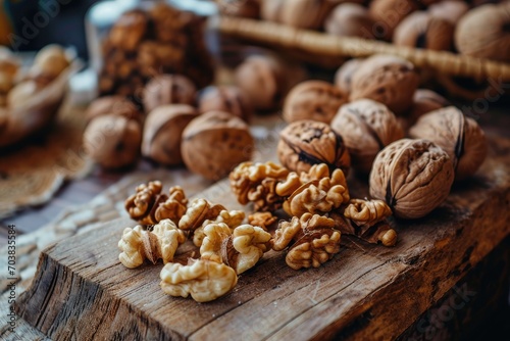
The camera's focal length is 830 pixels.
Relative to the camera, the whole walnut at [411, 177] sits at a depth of 37 centimeters.
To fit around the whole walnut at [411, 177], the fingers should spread 4 centimeters.
